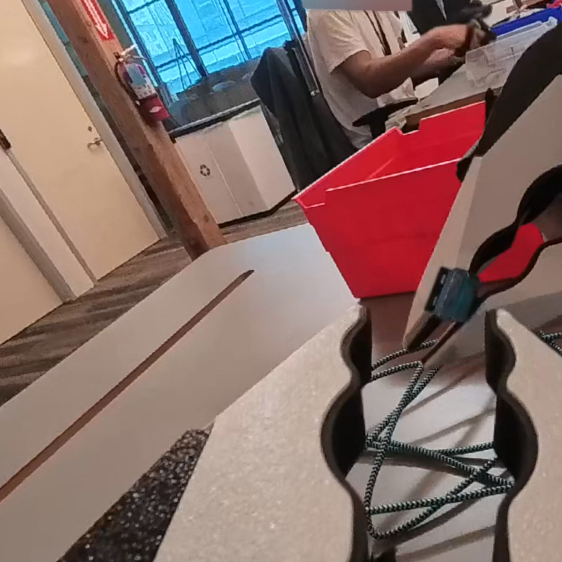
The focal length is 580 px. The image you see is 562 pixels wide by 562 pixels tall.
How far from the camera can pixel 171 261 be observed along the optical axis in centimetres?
473.5

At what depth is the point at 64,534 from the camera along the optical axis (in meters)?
0.38

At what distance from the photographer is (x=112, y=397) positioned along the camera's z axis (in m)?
0.57

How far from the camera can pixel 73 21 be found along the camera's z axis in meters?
3.76

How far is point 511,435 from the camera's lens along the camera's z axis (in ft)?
0.30

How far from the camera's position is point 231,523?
0.255 ft

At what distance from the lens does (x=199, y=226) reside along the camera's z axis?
13.262ft

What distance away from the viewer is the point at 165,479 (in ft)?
0.29

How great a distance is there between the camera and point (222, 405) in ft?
1.50
